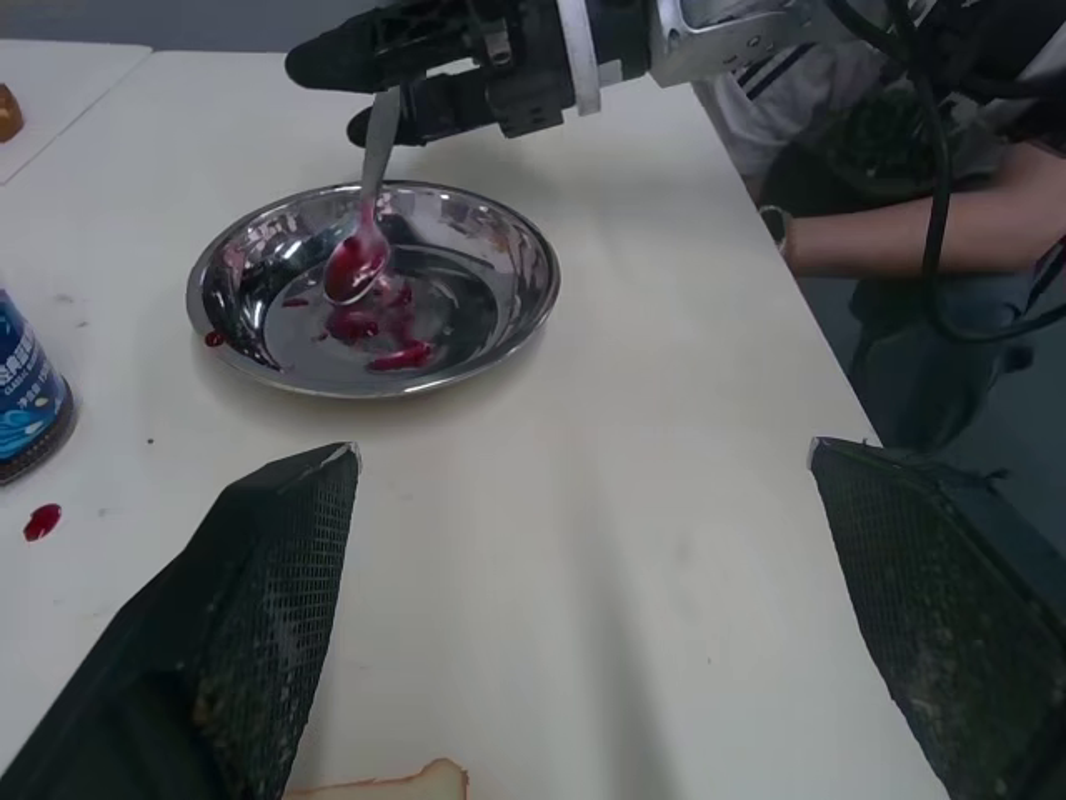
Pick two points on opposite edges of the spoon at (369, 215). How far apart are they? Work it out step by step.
Actual span ~ 8.8 cm
Edges: (344, 305), (399, 116)
Span in pixels = sqrt((399 - 344)**2 + (305 - 116)**2) = 197 px
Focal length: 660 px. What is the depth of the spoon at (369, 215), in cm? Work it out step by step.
Distance = focal length * actual span / span in pixels = 660 * 8.8 / 197 = 29.5 cm
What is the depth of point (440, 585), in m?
0.189
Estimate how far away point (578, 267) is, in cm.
30.4
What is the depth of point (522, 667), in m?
0.173
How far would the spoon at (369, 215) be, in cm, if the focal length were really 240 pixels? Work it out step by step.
Distance = focal length * actual span / span in pixels = 240 * 8.8 / 197 = 10.7 cm
